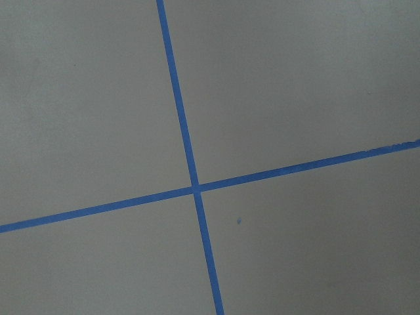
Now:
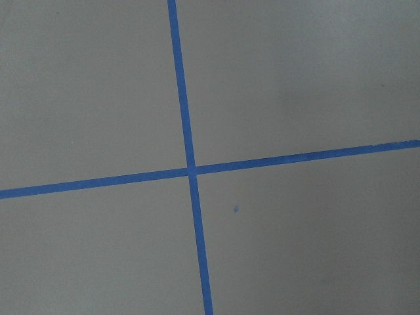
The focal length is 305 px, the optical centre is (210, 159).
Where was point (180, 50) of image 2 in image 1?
[178, 84]
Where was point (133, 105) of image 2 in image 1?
[141, 136]
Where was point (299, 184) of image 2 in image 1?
[296, 193]
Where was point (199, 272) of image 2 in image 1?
[210, 281]
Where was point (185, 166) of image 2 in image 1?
[189, 185]
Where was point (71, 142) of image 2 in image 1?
[91, 172]
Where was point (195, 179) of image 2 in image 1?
[199, 196]
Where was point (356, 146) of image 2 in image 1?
[348, 153]
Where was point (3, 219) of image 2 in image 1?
[38, 243]
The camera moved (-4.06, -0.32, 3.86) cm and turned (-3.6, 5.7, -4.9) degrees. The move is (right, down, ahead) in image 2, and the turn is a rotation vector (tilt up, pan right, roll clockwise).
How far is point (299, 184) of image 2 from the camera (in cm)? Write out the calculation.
Same point in image 1: (296, 193)
Lens distortion: small
With the camera's turn undone = (296, 193) rotated by (3.6, -5.7, 4.9) degrees = (261, 179)
Shift in x = 261 - 299 = -38 px
Pixels from centre = 261 - 210 = 51 px
Depth = (focal length * move right - pixels from centre * move ahead) / shift = (305 * (-4.06) - 51 * 3.86) / (-38) = (-1238.3 - 196.86) / (-38) = -1435.16 / (-38) = 37.8 cm
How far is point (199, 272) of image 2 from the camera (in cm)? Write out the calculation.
Same point in image 1: (210, 281)
Lens distortion: small
With the camera's turn undone = (210, 281) rotated by (3.6, -5.7, 4.9) degrees = (170, 258)
Shift in x = 170 - 199 = -29 px
Pixels from centre = 170 - 210 = -40 px
Depth = (focal length * move right - pixels from centre * move ahead) / shift = (305 * (-4.06) - (-40) * 3.86) / (-29) = (-1238.3 - (-154.4)) / (-29) = -1083.9 / (-29) = 37.4 cm
